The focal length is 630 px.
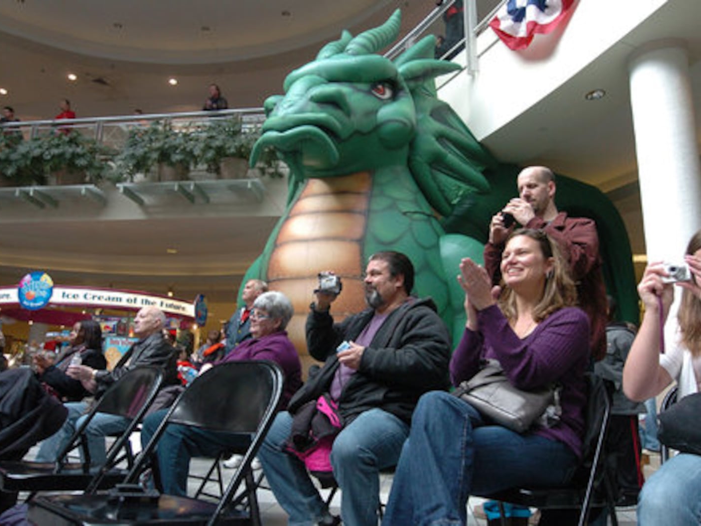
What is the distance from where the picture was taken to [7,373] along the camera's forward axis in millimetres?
2393

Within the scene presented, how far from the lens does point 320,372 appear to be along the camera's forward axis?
2.37 m

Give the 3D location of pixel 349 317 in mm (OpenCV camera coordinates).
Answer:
(-6, 236, 2739)

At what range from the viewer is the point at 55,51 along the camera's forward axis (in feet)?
43.8

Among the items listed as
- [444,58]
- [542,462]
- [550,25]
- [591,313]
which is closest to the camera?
[542,462]

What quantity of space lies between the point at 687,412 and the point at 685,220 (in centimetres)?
292

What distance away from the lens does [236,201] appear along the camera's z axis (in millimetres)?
9088

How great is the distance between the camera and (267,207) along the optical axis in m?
8.94

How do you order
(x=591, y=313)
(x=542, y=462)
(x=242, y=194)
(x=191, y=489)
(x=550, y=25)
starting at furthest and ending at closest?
(x=242, y=194)
(x=550, y=25)
(x=191, y=489)
(x=591, y=313)
(x=542, y=462)

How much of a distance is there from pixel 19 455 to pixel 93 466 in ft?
0.92

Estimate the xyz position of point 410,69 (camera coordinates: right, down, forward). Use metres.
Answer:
(0.49, -1.57, 5.11)

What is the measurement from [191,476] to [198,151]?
6.26 metres

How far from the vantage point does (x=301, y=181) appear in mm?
4891

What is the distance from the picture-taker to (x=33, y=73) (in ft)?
47.0

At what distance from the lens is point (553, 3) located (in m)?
4.54

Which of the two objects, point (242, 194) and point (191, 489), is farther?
point (242, 194)

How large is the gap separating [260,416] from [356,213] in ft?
9.46

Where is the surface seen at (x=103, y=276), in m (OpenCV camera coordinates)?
(-4.94, 0.27, 12.39)

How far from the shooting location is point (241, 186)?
8661 mm

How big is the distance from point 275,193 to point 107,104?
8756 millimetres

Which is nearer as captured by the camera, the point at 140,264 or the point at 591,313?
the point at 591,313

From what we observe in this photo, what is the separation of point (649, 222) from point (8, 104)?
1565 centimetres

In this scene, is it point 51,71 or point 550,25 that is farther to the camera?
point 51,71
